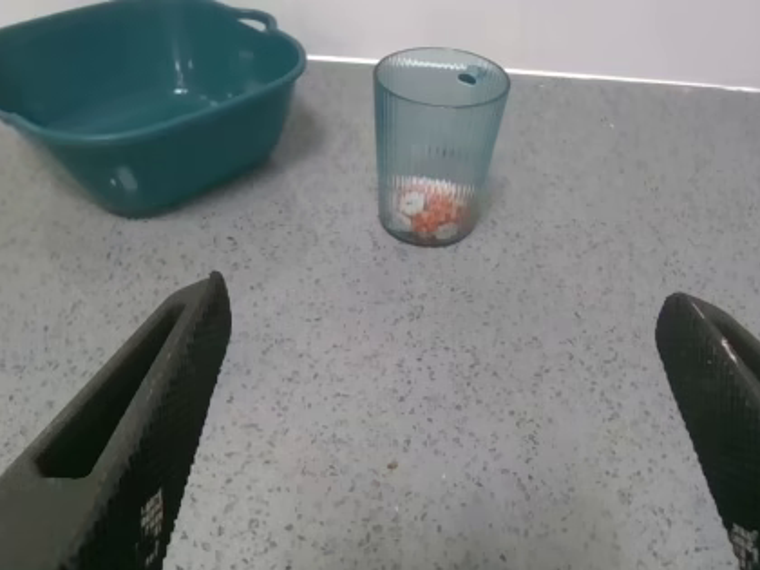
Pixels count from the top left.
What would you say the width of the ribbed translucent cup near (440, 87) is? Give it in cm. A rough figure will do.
~7 cm
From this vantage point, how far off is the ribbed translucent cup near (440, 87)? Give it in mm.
~398 mm
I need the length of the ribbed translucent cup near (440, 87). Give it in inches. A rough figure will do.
~5 in
